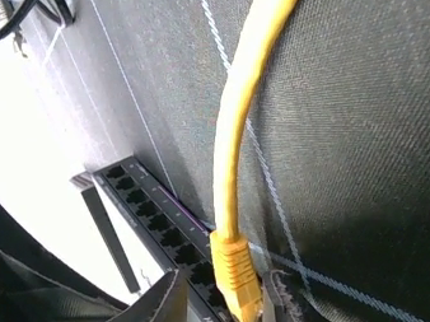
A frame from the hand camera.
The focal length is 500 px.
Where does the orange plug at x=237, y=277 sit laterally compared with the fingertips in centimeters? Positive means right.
0.4
